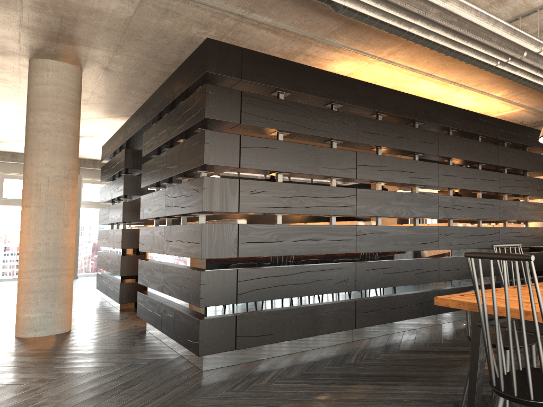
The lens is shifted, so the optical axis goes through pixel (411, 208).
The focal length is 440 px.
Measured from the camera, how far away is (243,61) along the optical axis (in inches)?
152

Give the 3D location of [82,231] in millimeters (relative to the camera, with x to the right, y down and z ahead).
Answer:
(-8794, 626, 11815)

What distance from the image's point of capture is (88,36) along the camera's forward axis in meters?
4.42

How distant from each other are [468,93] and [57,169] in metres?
5.12

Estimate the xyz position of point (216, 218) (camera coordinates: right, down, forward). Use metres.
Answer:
(-4.08, 0.21, 9.21)

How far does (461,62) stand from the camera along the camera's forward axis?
5.15 meters

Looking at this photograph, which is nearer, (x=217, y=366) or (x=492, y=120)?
(x=217, y=366)

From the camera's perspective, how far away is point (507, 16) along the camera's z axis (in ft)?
13.3

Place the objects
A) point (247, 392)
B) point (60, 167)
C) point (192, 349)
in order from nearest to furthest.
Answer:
1. point (247, 392)
2. point (192, 349)
3. point (60, 167)

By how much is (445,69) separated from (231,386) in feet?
13.3

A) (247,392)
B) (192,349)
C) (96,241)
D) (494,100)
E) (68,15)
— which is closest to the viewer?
(247,392)

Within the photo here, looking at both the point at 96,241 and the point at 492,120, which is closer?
the point at 492,120

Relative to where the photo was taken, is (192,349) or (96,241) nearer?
(192,349)

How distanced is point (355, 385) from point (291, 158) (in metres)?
2.10

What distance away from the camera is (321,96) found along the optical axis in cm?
437

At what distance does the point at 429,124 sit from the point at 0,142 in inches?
387

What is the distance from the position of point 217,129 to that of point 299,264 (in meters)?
1.45

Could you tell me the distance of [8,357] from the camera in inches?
158

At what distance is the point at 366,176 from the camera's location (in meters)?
4.69

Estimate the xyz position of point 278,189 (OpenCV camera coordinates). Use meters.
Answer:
(-1.21, -0.17, 4.03)

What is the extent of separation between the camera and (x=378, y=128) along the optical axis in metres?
4.83

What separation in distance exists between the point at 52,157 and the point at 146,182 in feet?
3.20

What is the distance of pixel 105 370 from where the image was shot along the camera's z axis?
3610 millimetres
